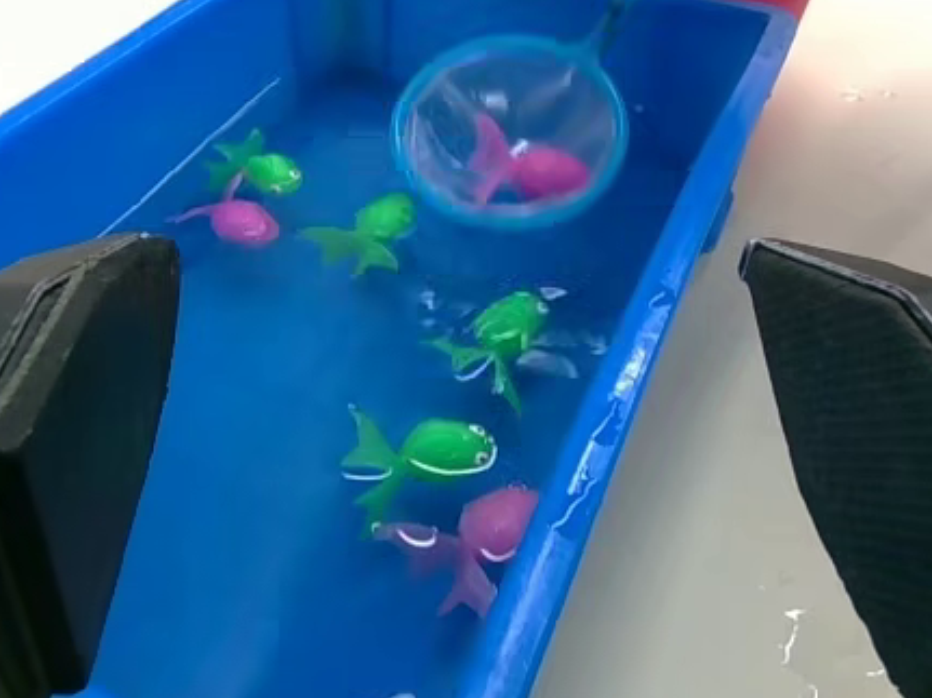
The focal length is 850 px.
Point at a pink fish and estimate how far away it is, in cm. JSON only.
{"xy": [539, 169], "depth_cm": 27.6}
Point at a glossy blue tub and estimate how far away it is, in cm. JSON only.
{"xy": [260, 627], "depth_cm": 19.8}
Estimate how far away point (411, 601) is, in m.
0.201
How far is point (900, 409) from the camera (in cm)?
7.0
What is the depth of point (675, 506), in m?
0.222
